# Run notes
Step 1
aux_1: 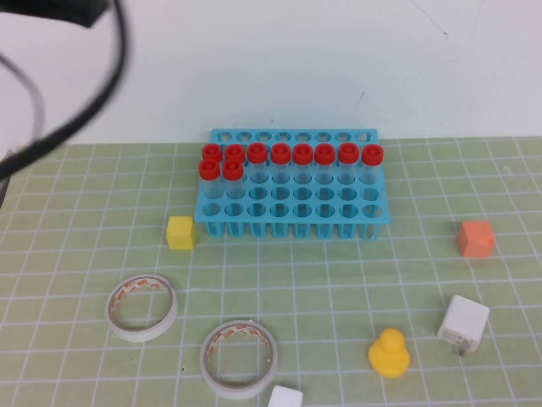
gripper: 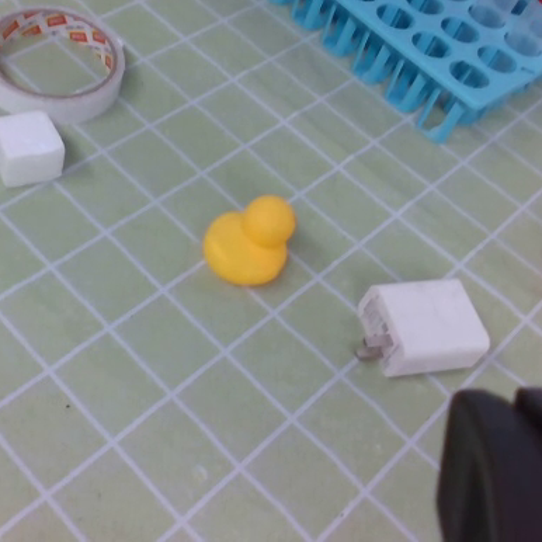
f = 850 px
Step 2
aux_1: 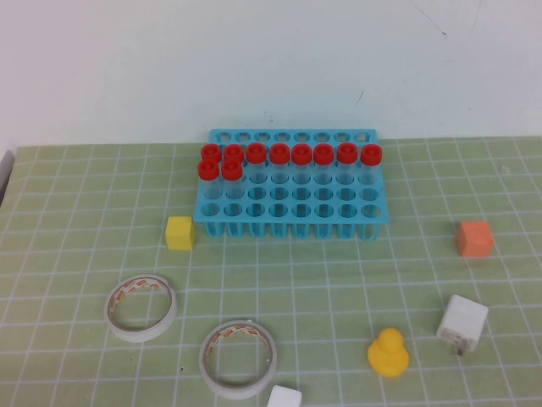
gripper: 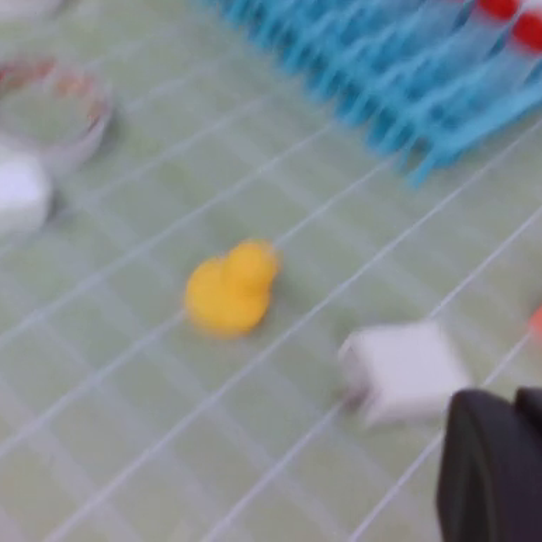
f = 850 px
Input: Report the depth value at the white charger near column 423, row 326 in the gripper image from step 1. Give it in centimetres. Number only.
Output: 44.8
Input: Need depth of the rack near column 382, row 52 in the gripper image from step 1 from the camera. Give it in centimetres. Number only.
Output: 58.8
